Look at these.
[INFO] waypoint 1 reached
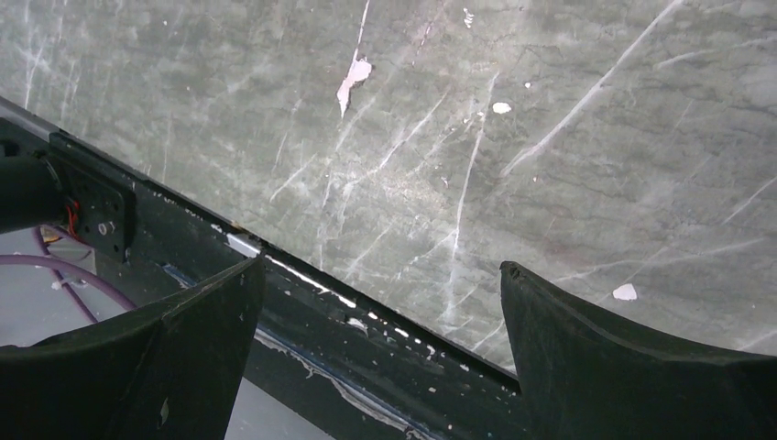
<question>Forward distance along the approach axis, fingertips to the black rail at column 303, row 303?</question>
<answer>5.1 centimeters</answer>
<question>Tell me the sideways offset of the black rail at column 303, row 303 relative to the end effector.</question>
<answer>5.9 centimeters to the left</answer>
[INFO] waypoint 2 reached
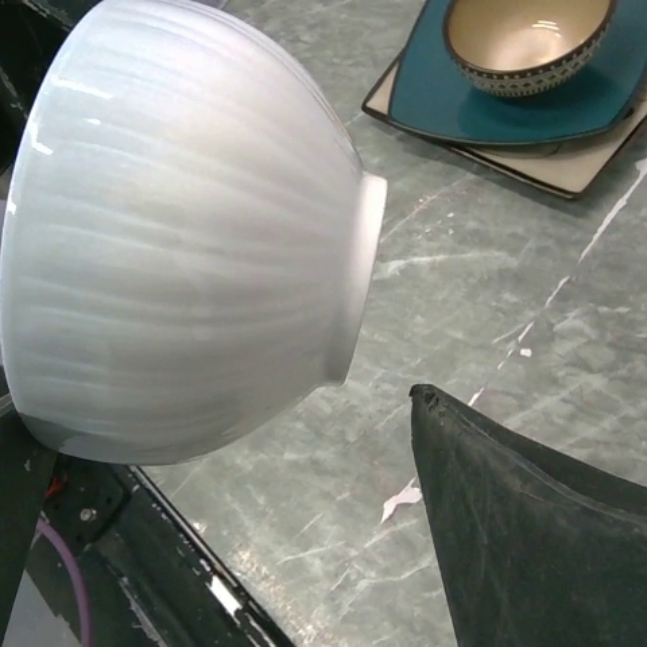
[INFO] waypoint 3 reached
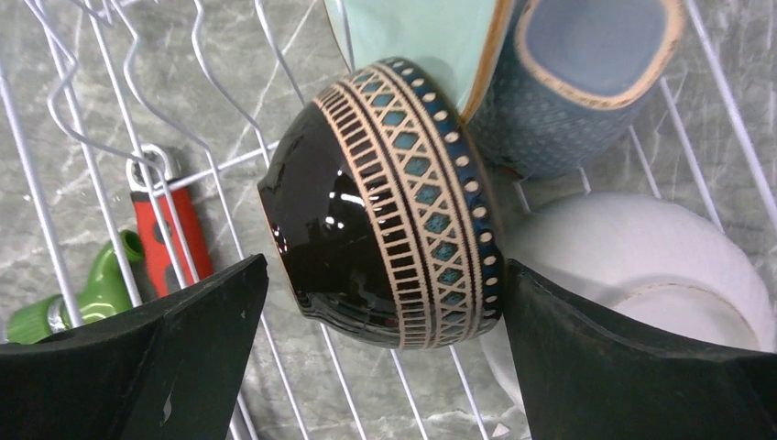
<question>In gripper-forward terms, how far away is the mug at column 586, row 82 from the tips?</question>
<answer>1.9 centimeters</answer>
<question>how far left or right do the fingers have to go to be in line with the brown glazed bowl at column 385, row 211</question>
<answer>0.3 centimeters to the right</answer>
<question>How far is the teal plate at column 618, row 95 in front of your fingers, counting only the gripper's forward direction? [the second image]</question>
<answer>30.4 centimeters</answer>
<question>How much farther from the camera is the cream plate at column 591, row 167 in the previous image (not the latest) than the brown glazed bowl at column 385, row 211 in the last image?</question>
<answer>29.9 centimeters</answer>
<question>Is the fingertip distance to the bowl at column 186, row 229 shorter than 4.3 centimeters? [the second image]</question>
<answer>Nope</answer>
